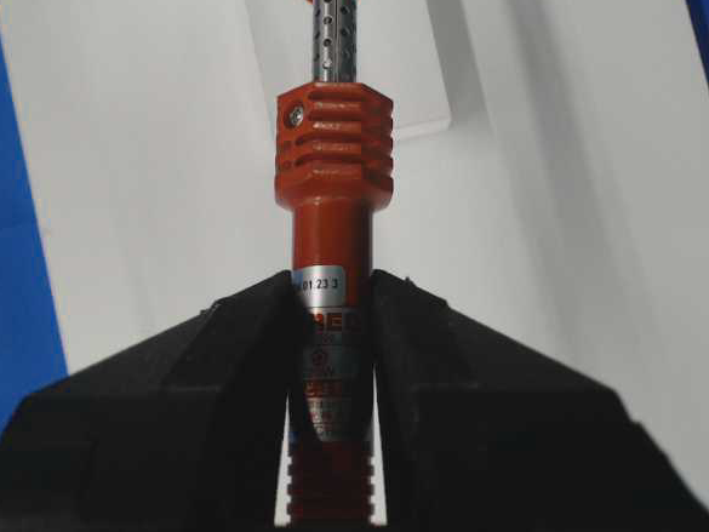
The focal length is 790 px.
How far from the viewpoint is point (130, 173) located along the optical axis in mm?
268

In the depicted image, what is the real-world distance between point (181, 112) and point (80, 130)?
0.036m

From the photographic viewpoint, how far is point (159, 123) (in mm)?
269

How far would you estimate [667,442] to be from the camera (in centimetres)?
25.0

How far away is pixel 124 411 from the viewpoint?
0.077 metres

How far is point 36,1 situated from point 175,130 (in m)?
0.069

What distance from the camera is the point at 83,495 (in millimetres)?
66

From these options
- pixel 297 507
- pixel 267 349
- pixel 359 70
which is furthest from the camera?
pixel 359 70

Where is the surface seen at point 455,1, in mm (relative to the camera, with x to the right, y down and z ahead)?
(34, -90, 268)

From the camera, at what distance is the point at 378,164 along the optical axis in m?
0.154

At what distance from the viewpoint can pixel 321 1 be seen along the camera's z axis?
15.8cm

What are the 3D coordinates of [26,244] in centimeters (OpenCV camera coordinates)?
(-11.4, -0.8, 27.0)

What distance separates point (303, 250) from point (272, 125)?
0.110m

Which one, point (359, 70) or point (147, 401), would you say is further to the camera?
point (359, 70)

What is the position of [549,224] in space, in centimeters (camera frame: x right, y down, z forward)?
(6.4, -1.3, 25.8)

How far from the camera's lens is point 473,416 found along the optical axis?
0.078 meters

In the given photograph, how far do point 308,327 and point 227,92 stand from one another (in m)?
0.145

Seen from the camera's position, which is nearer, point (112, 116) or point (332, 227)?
point (332, 227)

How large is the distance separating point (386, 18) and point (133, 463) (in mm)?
204

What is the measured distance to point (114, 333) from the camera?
0.264m

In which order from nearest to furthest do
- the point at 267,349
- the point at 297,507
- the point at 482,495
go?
the point at 482,495 < the point at 267,349 < the point at 297,507

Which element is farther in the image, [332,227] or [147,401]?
[332,227]

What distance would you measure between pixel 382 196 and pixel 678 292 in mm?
141
